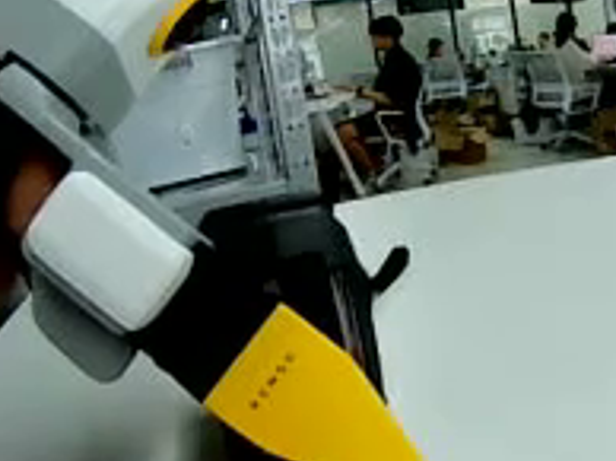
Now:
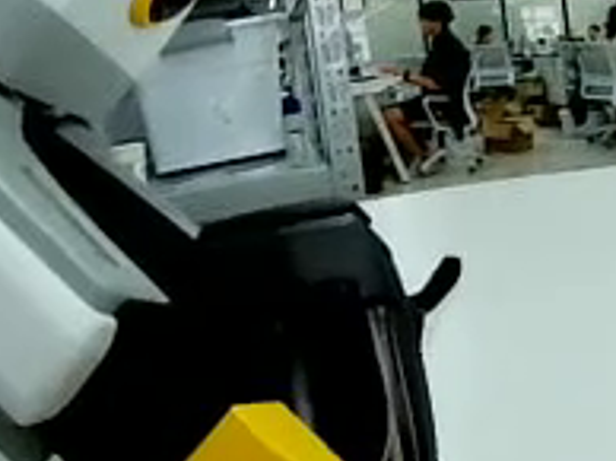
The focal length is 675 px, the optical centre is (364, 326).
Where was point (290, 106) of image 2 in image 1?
[247, 125]
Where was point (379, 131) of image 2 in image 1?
[334, 148]
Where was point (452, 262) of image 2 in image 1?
[401, 252]
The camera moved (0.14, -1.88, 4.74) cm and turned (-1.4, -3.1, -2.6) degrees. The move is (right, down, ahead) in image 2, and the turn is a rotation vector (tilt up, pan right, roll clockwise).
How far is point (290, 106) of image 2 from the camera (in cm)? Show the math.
In image 1: (247, 125)
Lens distortion: too large to triangulate
Depth by eye ~ 115.2 cm
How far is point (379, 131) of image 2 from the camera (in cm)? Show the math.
In image 1: (334, 148)
Lens distortion: small
Without the rotation = (334, 148) rotated by (1.4, 3.1, 2.6) degrees = (379, 130)
Disparity in y = 130 - 131 = -1 px, too small to triangulate
Depth by eye ~ 361.8 cm
